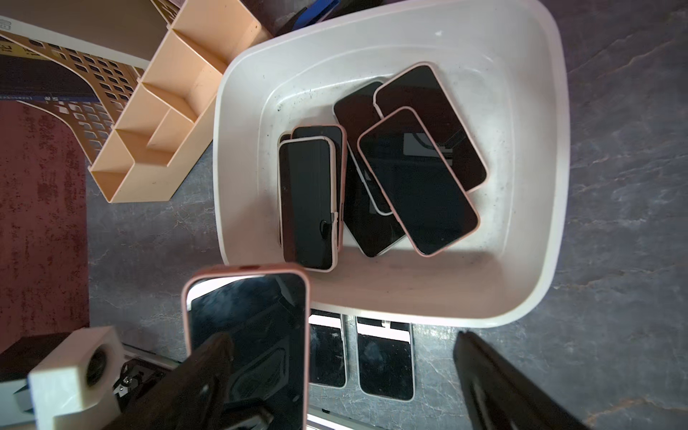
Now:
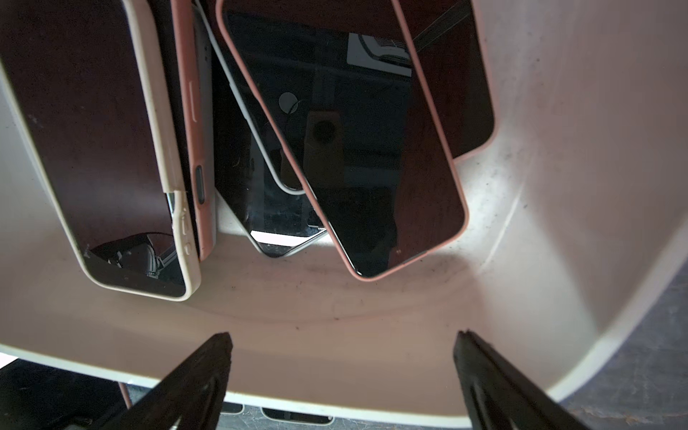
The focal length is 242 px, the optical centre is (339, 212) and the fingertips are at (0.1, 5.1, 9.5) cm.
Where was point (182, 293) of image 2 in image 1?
[330, 267]
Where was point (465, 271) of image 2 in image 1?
[492, 259]
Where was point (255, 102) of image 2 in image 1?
[368, 174]
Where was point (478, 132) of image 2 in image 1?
[478, 177]
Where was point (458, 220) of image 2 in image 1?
[475, 221]
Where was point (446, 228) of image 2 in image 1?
[469, 226]
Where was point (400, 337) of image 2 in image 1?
[450, 293]
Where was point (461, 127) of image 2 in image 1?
[469, 176]
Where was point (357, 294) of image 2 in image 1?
[422, 278]
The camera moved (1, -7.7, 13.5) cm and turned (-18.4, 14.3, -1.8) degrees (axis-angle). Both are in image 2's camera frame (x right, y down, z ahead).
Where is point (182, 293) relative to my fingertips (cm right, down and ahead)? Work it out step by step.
Match in image 1: (330, 267)
Lens distortion: small
With the camera's turn undone = (330, 267) rotated by (18.4, -14.3, 1.8) degrees = (267, 187)
Parallax in y = 187 - 293 = -106 px
Pixels from centre = 187 - 212 = -25 px
Depth = (focal length × move down - pixels from centre × move ahead) / parallax = (242 × (-7.7) - (-25) × 13.5) / (-106) = (-1863.4 - (-337.5)) / (-106) = -1525.9 / (-106) = 14.4 cm
Right of the camera ≈ -9.4 cm
Down from the camera ≈ 4.5 cm
Offset = (right, down, depth) - fingertips = (-9.4, 4.5, 14.4) - (0.1, 5.1, 9.5) = (-9.5, -0.6, 4.9) cm
Between the fingers? no
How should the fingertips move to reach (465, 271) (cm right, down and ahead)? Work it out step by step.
Match in image 1: (492, 259)
Lens distortion: small
With the camera's turn undone = (492, 259) rotated by (18.4, -14.3, 1.8) degrees = (416, 183)
Parallax in y = 183 - 271 = -88 px
Pixels from centre = 183 - 212 = -29 px
Depth = (focal length × move down - pixels from centre × move ahead) / parallax = (242 × (-7.7) - (-29) × 13.5) / (-88) = (-1863.4 - (-391.5)) / (-88) = -1471.9 / (-88) = 16.7 cm
Right of the camera ≈ 8.7 cm
Down from the camera ≈ 3.8 cm
Offset = (right, down, depth) - fingertips = (8.7, 3.8, 16.7) - (0.1, 5.1, 9.5) = (8.6, -1.3, 7.2) cm
Between the fingers? no
